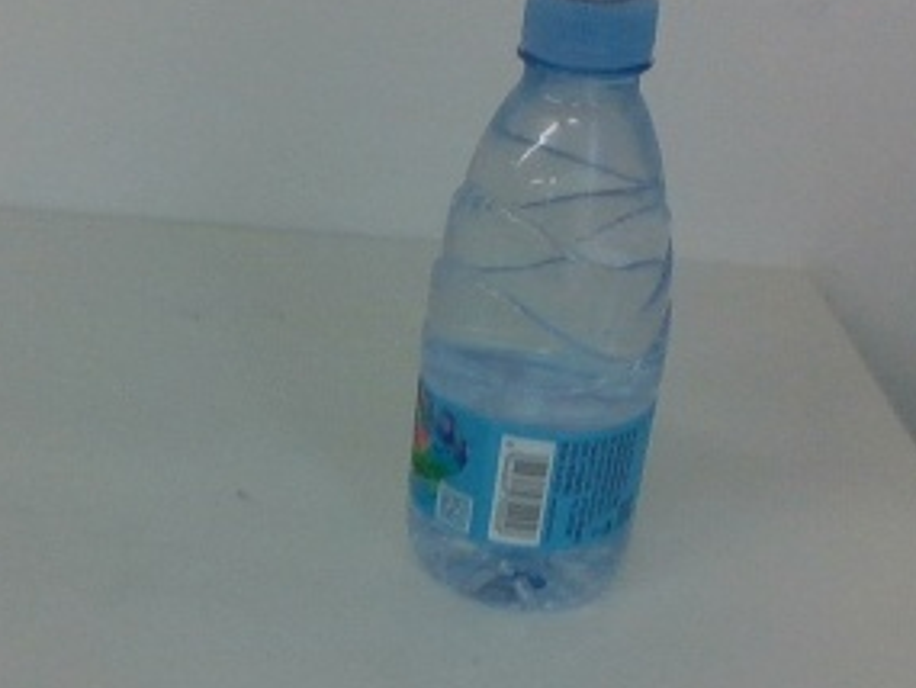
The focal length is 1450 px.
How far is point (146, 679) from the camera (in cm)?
37.7
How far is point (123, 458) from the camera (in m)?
0.47
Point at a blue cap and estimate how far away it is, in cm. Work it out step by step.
Position in the image: (589, 20)
Edges: (526, 19), (654, 33)
Size in pixels = √((654 − 526)² + (33 − 19)²) = 129 px
Actual size ≈ 3.1 cm
Depth = focal length × actual size / size in pixels = 1450 × 3.1 / 129 = 34.8 cm
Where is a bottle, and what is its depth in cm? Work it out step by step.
Position in the image: (547, 319)
Edges: (436, 273), (670, 315)
Size in pixels = √((670 − 436)² + (315 − 273)²) = 238 px
Actual size ≈ 6.3 cm
Depth = focal length × actual size / size in pixels = 1450 × 6.3 / 238 = 38.4 cm
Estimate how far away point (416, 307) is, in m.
0.58
